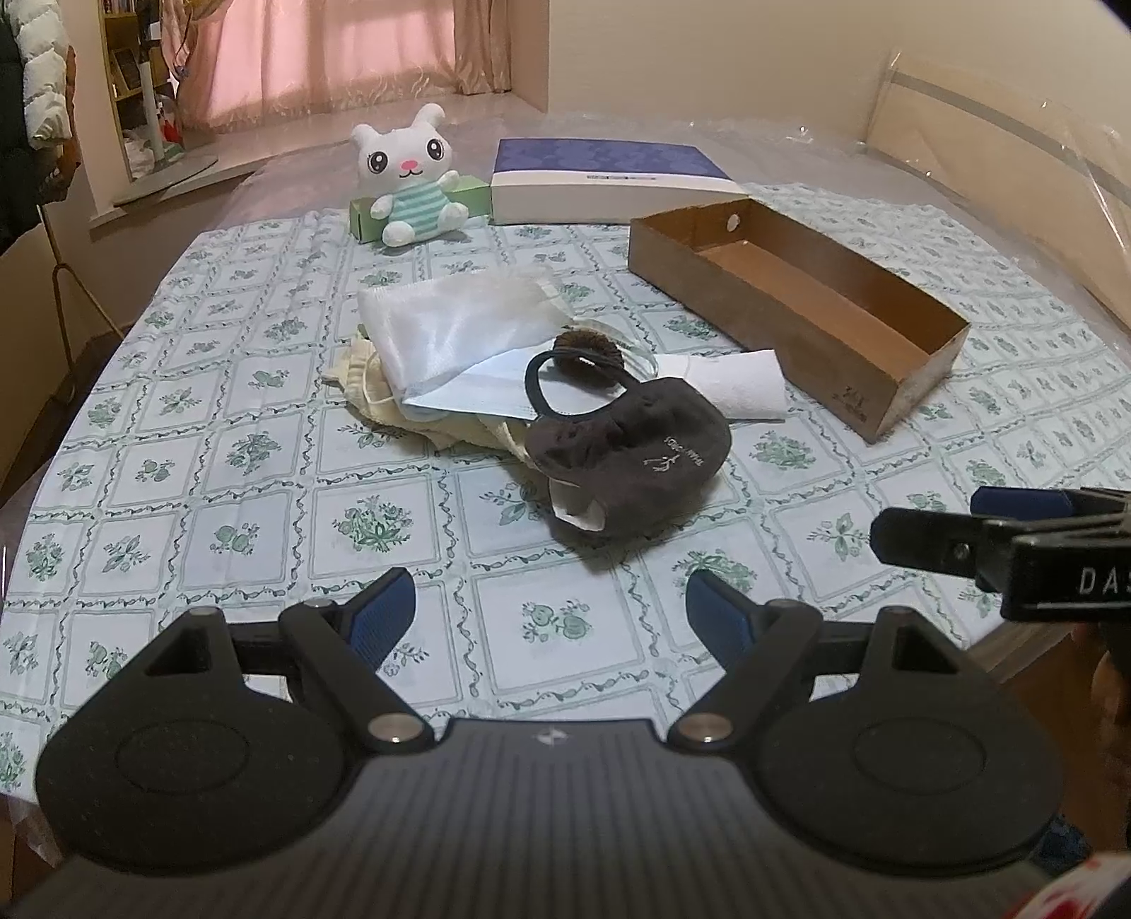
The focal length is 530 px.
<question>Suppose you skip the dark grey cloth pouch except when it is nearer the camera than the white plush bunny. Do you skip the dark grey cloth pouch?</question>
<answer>No</answer>
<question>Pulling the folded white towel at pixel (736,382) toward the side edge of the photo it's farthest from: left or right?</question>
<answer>Left</answer>
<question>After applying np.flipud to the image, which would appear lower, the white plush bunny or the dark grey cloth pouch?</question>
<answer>The white plush bunny</answer>
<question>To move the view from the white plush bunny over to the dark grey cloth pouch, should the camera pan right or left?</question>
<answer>Right</answer>
